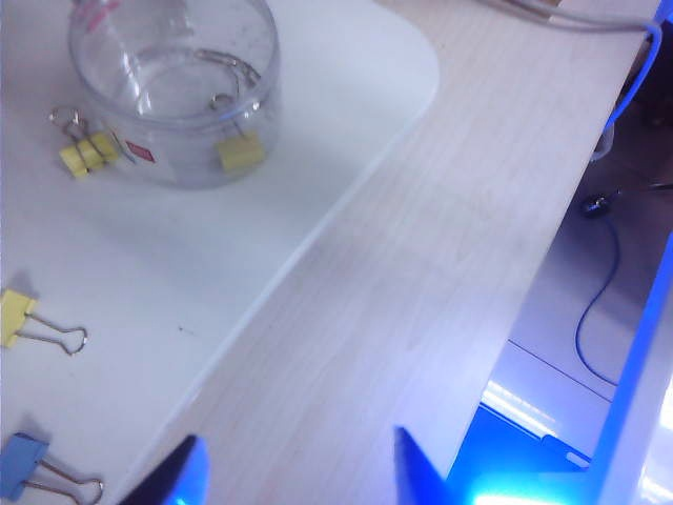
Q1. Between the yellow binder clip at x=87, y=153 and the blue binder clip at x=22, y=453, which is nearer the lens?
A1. blue binder clip

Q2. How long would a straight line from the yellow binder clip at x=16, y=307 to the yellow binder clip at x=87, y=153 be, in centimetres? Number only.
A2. 8.9

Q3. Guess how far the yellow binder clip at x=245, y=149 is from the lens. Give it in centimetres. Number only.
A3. 26.1

